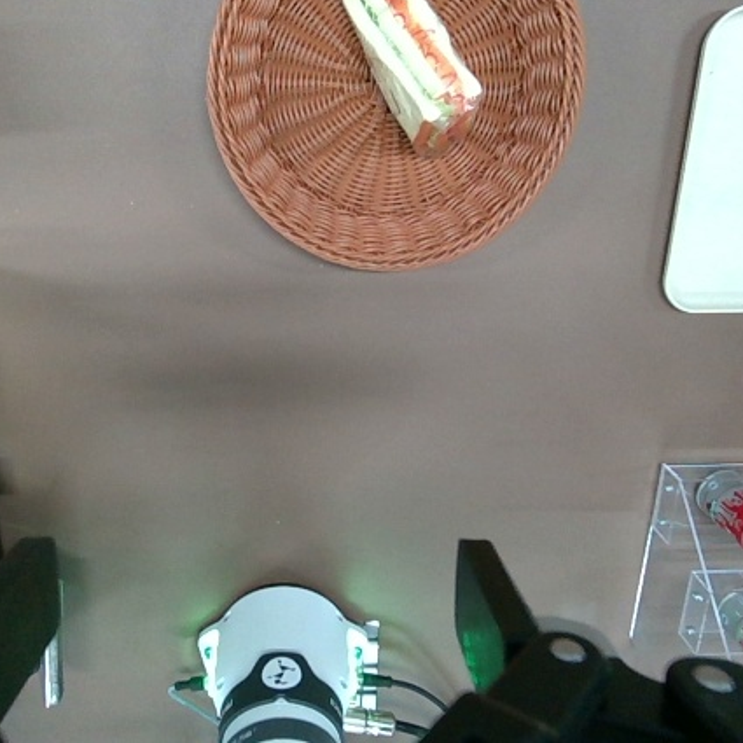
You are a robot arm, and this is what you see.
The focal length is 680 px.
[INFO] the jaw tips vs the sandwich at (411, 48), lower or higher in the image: lower
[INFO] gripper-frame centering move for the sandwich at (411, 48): right by 8 centimeters and up by 20 centimeters
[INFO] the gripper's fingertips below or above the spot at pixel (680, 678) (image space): above
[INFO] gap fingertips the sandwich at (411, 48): 42 centimeters
